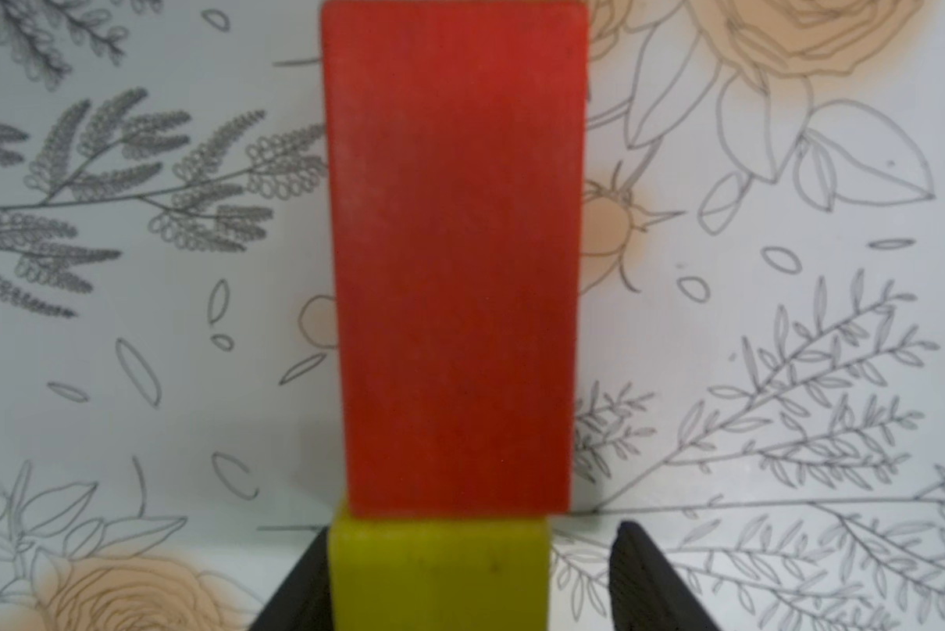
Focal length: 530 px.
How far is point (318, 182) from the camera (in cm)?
8.8
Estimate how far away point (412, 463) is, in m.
0.07
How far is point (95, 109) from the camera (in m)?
0.09
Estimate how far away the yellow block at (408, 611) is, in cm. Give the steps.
True size: about 2.9 cm
Opposite edges: (333, 611), (547, 611)
Size in pixels = 547 - 333 = 214 px
Depth = focal length * true size / size in pixels = 530 * 2.9 / 214 = 7.2 cm
